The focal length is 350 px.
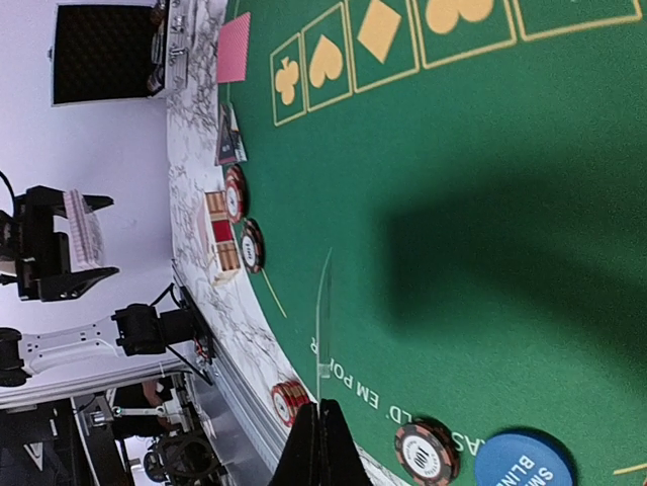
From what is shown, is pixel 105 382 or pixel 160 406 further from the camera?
pixel 160 406

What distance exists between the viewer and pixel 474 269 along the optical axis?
0.403 feet

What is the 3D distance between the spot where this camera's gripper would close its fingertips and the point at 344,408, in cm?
13.7

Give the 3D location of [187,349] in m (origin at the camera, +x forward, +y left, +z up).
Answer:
(0.720, 0.286, -0.245)

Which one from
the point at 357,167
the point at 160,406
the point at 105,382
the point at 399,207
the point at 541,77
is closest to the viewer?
the point at 541,77

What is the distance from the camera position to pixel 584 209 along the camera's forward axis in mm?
84

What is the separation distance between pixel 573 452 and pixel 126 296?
2.791 feet

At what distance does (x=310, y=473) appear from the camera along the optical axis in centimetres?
6.2

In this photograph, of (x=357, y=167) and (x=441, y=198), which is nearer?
(x=441, y=198)

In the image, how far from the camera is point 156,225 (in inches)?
29.06

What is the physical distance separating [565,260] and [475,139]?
53 millimetres

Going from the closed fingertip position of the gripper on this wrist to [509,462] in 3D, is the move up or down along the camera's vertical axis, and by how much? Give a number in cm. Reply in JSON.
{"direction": "down", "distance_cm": 3.9}

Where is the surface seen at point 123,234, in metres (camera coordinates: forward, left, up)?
(0.700, 0.428, 0.013)

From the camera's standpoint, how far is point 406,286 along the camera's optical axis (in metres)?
0.155

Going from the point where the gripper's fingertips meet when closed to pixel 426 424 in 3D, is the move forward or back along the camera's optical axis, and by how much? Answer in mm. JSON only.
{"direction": "forward", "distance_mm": 55}

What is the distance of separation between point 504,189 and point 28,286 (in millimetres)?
365

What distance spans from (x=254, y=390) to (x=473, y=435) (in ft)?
1.017

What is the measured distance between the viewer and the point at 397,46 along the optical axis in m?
0.135

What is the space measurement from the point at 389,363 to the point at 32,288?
314mm

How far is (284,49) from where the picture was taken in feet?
0.707

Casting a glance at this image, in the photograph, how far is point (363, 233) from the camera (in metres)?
0.177

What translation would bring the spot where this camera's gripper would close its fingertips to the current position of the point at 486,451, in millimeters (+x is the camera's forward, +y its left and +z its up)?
(24, -72, -38)

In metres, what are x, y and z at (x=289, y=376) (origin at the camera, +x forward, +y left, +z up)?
(0.288, 0.022, -0.118)

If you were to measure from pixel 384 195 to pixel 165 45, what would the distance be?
0.470 meters

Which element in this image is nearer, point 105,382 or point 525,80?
point 525,80

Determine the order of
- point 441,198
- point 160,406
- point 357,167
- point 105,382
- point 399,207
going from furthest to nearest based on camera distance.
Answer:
point 160,406 → point 105,382 → point 357,167 → point 399,207 → point 441,198

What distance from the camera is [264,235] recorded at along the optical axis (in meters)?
0.282
